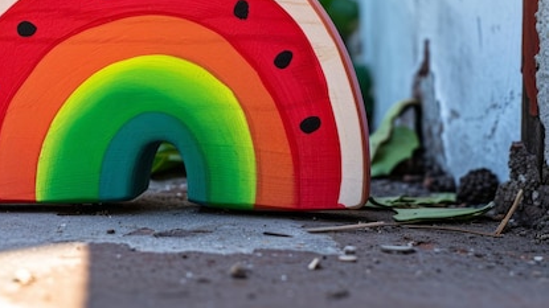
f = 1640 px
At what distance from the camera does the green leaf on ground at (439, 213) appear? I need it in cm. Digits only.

66.2

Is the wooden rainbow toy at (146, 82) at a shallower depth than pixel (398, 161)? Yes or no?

Yes.

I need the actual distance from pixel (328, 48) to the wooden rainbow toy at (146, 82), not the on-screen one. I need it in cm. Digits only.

7.4

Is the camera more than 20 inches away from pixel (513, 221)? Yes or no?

Yes.

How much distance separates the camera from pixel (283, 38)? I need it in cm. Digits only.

64.7

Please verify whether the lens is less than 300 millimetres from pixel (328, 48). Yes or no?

No.

